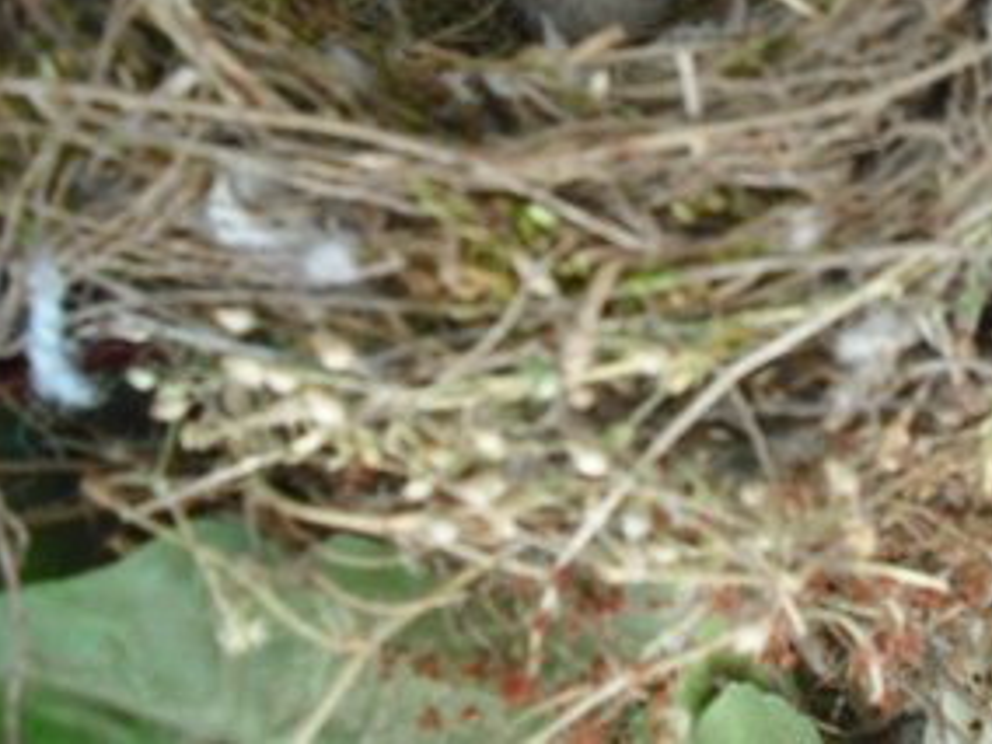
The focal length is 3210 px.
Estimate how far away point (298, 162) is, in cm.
32.7
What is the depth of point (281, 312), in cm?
33.3
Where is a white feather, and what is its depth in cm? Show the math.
Pixel: (54, 340)
Endpoints: (36, 249), (68, 406)
Apparent size = √((68 - 36)² + (406 - 249)²) = 160 px
Physical size ≈ 1.7 cm
Depth = focal length · physical size / apparent size = 3210 · 1.7 / 160 = 34.1 cm
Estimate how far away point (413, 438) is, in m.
0.33
